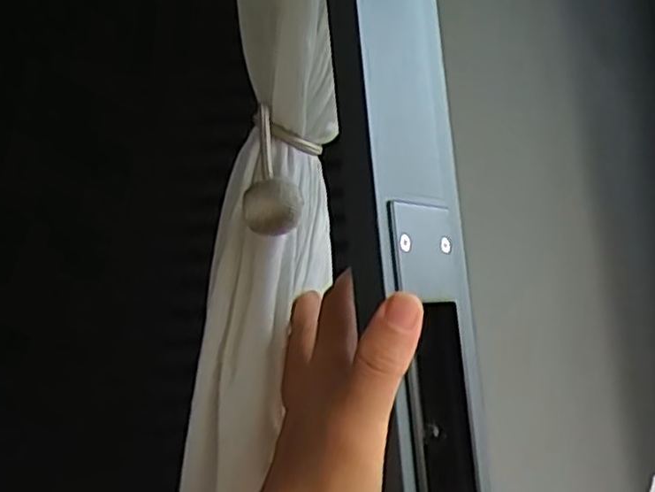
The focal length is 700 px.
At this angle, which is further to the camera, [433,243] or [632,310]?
[632,310]

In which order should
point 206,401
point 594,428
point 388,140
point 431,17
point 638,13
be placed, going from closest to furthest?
point 388,140 → point 431,17 → point 206,401 → point 638,13 → point 594,428

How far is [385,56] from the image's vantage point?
308 millimetres

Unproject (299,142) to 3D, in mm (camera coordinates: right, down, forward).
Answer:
(-17, -63, 431)

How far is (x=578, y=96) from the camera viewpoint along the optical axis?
763 mm

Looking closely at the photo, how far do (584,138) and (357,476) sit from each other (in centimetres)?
60.1

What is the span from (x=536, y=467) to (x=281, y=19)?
1.967ft

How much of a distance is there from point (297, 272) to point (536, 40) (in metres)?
0.489

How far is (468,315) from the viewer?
32.7 cm

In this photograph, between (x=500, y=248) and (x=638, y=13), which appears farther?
(x=500, y=248)

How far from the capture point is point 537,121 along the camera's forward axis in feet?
2.559

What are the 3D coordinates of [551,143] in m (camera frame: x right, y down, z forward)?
(0.248, -0.113, 0.784)

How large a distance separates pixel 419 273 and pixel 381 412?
6.2 cm

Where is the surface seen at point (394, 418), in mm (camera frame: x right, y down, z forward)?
(26, 67, 276)

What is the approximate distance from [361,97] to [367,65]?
1.5cm

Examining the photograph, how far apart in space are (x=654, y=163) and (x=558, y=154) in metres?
0.103

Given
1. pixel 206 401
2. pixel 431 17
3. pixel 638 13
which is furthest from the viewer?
pixel 638 13

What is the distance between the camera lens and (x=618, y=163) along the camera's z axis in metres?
0.743

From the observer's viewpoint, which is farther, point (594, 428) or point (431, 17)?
point (594, 428)

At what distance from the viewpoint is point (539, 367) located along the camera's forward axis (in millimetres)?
803

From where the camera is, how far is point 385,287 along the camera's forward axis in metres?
0.284

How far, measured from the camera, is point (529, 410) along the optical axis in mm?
804

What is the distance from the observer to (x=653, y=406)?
2.401 feet
